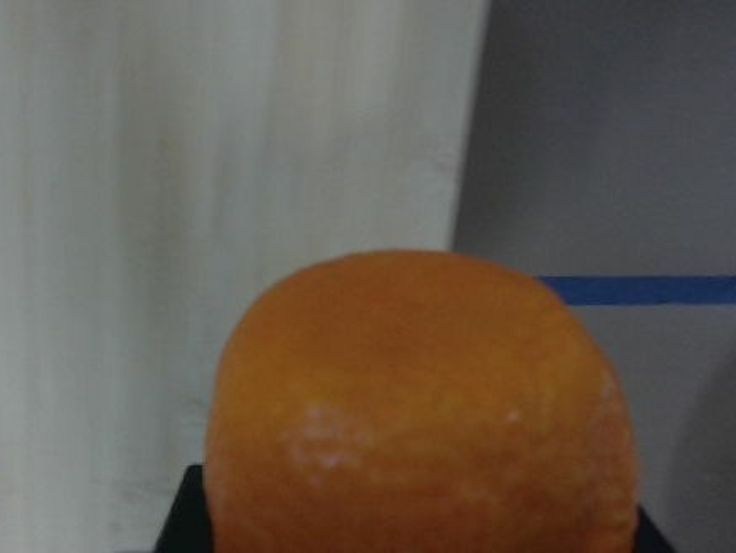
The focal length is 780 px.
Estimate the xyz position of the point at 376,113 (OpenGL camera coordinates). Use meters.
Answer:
(0.002, 0.044, -0.209)

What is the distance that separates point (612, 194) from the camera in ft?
0.77

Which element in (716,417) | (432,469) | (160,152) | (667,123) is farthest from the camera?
(716,417)

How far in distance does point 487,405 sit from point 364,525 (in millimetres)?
24

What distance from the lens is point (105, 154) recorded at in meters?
0.20

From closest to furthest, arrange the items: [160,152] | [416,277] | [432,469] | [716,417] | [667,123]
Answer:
[432,469] → [416,277] → [160,152] → [667,123] → [716,417]

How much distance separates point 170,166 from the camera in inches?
8.15

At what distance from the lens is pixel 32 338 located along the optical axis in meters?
0.22

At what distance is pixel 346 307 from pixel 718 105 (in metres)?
0.16

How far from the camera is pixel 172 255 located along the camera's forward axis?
0.22 metres

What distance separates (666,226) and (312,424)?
0.17 meters

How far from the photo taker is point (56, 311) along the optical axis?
0.716ft

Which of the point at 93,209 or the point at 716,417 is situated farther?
the point at 716,417

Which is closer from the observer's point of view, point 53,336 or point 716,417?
point 53,336

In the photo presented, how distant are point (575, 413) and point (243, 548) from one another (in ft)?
0.17

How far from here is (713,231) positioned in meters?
0.24

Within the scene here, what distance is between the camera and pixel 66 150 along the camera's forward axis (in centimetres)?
20.2

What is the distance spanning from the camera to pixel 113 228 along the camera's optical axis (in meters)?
0.21

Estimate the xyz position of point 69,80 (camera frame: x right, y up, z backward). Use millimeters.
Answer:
(-77, 50, -195)

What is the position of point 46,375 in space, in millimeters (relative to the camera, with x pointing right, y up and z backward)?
(-94, -29, -225)

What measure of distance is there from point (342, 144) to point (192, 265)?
2.14 inches

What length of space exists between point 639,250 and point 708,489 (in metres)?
0.10

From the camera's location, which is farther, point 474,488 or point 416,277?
point 416,277
